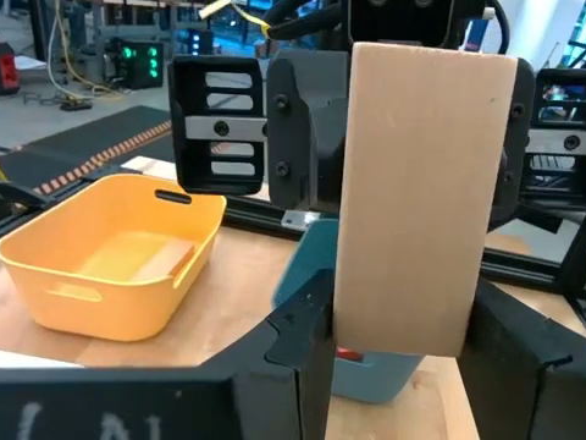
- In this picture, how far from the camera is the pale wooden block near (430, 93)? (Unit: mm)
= 73
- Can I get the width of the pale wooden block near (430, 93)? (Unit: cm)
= 3.0
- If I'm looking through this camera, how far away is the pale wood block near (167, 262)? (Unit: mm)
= 456
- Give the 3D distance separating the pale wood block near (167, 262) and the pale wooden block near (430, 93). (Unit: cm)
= 45.0
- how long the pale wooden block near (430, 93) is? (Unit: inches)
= 2.5
